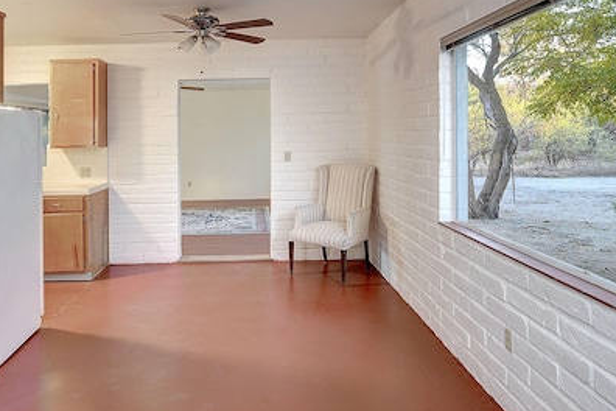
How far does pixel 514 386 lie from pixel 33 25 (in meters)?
4.46

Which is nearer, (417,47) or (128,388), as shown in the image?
(128,388)

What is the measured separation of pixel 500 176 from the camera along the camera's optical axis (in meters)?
2.93

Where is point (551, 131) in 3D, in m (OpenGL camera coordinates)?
(1.08, 0.34, -2.41)

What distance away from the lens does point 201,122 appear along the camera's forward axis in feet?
33.8

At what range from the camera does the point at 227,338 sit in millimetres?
3396

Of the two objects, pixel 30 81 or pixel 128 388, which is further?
pixel 30 81

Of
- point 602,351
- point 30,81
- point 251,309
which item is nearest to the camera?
point 602,351

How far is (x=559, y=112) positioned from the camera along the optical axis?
2.34 m

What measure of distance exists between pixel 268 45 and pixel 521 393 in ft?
13.6

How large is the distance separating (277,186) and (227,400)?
3219 millimetres

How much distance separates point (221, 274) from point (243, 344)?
5.86 ft

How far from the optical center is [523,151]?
267cm

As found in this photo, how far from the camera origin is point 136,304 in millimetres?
4071

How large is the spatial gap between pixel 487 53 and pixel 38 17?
11.3ft

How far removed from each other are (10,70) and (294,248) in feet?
11.8

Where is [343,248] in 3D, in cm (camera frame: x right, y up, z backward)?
(30, -38, -466)

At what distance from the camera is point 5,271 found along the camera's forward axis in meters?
2.98

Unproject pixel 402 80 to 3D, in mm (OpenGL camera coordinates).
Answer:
(744, 1011, -4177)

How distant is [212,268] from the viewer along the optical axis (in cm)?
526

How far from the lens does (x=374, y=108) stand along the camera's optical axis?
203 inches

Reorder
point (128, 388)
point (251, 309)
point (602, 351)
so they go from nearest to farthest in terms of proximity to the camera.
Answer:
point (602, 351), point (128, 388), point (251, 309)

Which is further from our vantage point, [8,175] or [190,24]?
[190,24]
